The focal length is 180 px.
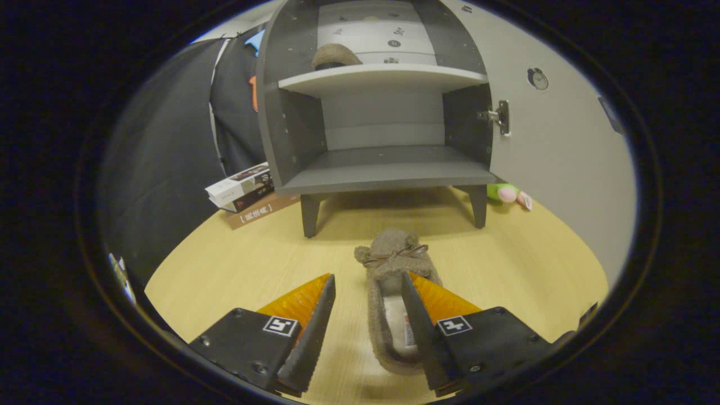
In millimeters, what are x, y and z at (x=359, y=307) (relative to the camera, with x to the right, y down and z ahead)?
(-8, 149, 213)

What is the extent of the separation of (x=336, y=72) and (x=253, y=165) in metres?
0.837

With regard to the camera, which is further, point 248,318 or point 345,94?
point 345,94

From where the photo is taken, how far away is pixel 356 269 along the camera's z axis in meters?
0.278

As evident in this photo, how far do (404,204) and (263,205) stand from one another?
1.209 ft

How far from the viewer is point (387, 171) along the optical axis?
11.04 inches

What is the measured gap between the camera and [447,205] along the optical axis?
0.429 metres

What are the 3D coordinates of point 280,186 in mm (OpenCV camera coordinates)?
(-130, -41, 261)

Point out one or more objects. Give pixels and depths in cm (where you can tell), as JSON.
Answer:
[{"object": "grey-brown fuzzy slipper", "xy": [392, 264]}, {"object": "wooden table", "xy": [235, 264], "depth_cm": 28.3}, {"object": "grey shoe cabinet", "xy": [382, 169], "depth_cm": 29.5}]

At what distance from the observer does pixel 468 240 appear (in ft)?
1.013

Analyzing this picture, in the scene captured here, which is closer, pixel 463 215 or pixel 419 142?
pixel 463 215

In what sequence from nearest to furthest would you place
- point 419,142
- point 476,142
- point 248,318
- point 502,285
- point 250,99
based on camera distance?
1. point 248,318
2. point 502,285
3. point 476,142
4. point 419,142
5. point 250,99

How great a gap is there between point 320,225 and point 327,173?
151 mm

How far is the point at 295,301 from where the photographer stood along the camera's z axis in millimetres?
97

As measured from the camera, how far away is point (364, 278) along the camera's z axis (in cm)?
26.0

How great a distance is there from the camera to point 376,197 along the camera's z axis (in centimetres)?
49.5

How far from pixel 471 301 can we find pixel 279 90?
466 millimetres

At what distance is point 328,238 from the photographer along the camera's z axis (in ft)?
1.159
